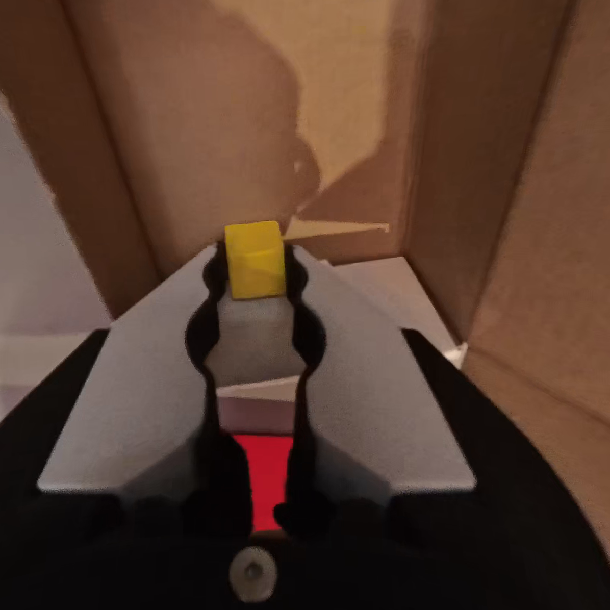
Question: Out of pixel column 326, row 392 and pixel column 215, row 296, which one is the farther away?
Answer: pixel column 215, row 296

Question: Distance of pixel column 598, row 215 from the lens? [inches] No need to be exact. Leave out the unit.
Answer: 4

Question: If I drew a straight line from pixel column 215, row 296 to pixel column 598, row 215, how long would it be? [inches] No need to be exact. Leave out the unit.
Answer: 4

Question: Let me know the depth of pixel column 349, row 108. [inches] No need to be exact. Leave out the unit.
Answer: 5

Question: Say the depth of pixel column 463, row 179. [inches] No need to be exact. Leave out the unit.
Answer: 5

